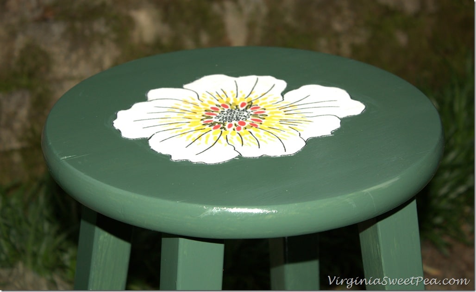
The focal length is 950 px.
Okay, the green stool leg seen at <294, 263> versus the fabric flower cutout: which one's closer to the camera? the fabric flower cutout
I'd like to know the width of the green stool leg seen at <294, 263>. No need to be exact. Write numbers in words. four centimetres
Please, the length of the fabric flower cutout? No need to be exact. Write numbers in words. nineteen centimetres
